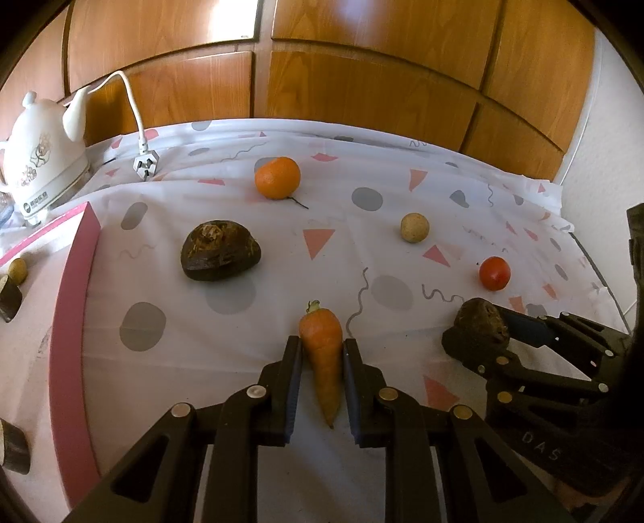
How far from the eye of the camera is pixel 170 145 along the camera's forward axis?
27.5 centimetres

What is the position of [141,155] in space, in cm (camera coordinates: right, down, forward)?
(-20.7, -14.3, 20.3)

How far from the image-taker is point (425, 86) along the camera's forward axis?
284mm

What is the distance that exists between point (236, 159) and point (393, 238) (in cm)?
20.0

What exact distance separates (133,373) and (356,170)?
25.1 centimetres

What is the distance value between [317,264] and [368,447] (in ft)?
0.387

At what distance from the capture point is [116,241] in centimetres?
14.4

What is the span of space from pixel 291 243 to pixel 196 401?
120 millimetres

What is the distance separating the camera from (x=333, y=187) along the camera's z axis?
0.230 m

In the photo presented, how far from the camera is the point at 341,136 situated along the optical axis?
1.101 feet

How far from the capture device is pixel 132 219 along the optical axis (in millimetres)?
161

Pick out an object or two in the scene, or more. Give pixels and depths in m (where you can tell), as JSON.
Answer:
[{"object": "pink-edged tray", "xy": [73, 322]}, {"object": "small tan ball-shaped fruit", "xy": [415, 227], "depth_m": 0.189}, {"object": "white kettle", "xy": [40, 161]}, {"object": "white wall", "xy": [604, 161]}, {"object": "loose plug", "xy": [145, 167], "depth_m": 0.214}, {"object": "orange carrot", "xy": [323, 350], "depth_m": 0.111}]

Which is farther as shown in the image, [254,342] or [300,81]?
[300,81]

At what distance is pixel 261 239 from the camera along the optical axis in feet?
0.559

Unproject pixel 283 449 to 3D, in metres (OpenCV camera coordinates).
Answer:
(-0.015, 0.071, 0.085)

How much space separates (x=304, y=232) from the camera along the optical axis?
0.183 meters

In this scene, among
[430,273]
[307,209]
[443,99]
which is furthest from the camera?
[443,99]

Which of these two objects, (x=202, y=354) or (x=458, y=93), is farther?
(x=458, y=93)
